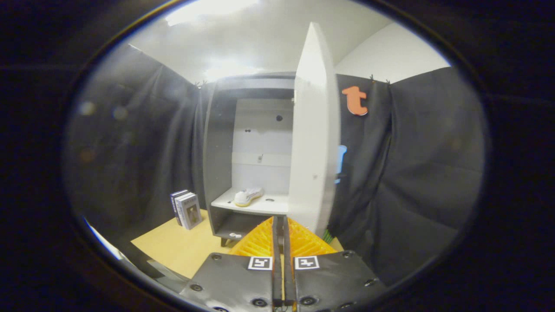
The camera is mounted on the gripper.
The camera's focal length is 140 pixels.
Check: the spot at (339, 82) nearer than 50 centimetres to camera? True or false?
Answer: false
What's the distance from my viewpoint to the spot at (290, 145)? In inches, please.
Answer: about 30.3 inches
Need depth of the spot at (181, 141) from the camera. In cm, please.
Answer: about 84.6 centimetres
